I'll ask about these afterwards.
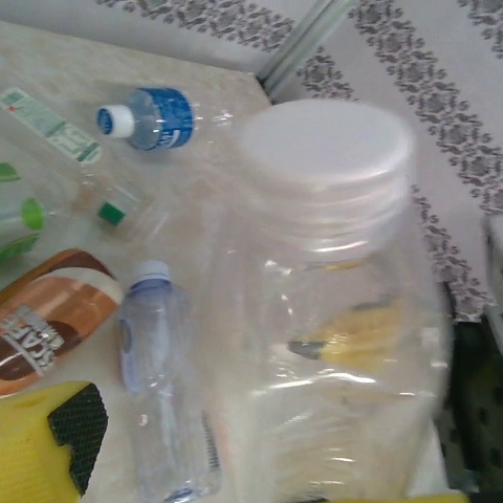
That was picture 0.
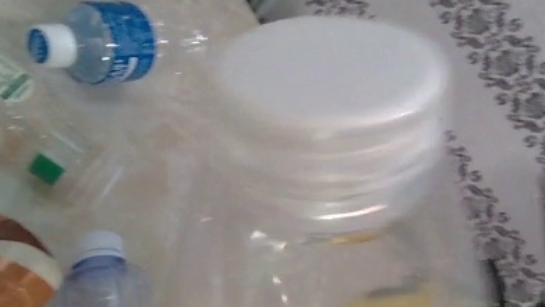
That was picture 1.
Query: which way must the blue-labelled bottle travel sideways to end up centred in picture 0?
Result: Right
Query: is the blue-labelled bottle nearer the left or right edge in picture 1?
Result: Left
